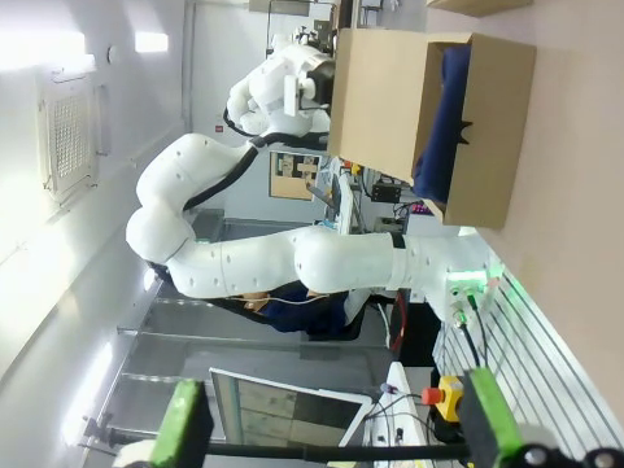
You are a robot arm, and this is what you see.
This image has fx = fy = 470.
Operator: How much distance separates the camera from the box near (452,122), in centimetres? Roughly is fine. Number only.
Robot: 54
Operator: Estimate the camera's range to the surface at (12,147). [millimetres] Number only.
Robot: 2119
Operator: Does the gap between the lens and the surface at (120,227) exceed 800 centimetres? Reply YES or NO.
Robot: NO
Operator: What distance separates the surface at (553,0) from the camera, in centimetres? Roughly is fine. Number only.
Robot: 44
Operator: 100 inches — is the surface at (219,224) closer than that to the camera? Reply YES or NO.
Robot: NO
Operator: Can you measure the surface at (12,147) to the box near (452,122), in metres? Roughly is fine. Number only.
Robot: 2.40
